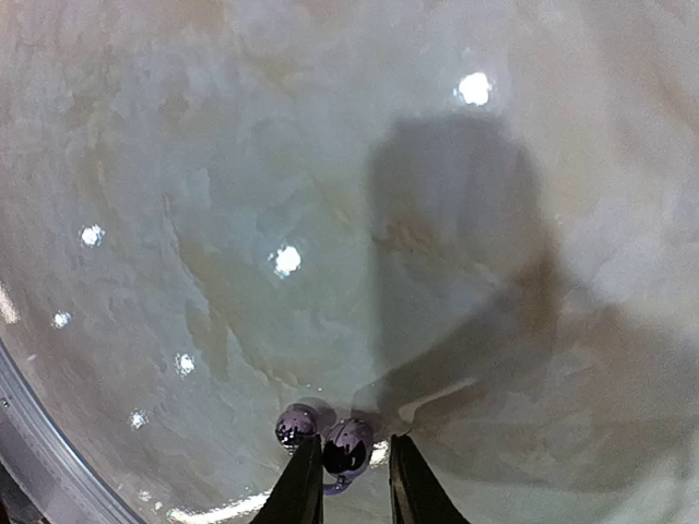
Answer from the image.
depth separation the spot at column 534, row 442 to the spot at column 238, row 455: 37 millimeters
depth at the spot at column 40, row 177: 122 millimeters
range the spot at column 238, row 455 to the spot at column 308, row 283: 83 millimeters
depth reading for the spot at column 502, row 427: 91 millimeters
